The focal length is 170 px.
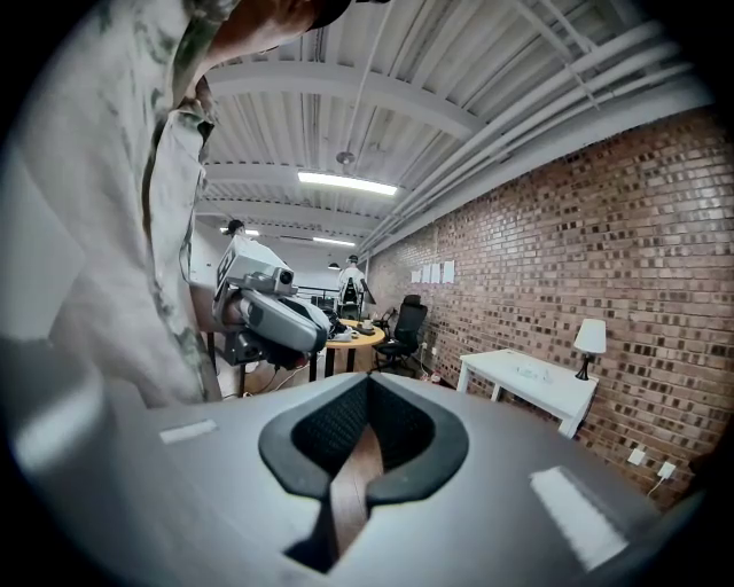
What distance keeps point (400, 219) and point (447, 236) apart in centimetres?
105.4

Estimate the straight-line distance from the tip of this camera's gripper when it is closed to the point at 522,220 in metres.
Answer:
1.626

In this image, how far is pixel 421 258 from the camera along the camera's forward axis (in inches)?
99.57

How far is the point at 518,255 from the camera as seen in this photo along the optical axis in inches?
42.28

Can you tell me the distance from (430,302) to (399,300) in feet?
3.119

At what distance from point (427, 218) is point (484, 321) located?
67.76 inches

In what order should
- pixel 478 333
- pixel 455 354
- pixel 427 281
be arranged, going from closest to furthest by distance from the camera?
pixel 478 333, pixel 455 354, pixel 427 281

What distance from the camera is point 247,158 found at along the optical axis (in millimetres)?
1717

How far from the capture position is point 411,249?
2.868 meters

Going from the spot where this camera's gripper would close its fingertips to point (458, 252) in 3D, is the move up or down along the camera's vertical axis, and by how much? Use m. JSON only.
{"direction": "up", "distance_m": 0.455}

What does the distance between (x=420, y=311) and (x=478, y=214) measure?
1225mm

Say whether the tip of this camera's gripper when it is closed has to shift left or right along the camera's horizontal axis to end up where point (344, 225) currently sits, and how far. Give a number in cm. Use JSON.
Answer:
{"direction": "left", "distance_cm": 53.2}

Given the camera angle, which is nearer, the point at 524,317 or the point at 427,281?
the point at 524,317

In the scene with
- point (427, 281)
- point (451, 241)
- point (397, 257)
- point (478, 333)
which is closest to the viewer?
point (478, 333)

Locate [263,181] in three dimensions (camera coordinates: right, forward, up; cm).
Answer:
(-151.4, 200.3, 153.4)

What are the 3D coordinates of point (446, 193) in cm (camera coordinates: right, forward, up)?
(100.0, 196.6, 124.6)

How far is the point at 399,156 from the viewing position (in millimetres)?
1720

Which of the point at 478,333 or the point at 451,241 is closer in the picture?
the point at 478,333

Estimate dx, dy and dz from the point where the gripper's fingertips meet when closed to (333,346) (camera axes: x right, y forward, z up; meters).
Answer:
(-0.219, 0.929, -0.306)

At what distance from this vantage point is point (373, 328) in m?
1.517

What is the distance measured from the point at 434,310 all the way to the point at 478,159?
5.512 ft

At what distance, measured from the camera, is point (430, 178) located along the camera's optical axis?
157.1 centimetres

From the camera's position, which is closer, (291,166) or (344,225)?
(291,166)

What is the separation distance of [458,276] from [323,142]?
2.116 metres

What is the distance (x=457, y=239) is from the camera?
179.6cm

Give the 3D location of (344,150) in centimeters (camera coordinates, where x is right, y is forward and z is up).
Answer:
(-29.2, 170.2, 162.7)

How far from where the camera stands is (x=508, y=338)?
3.586 ft
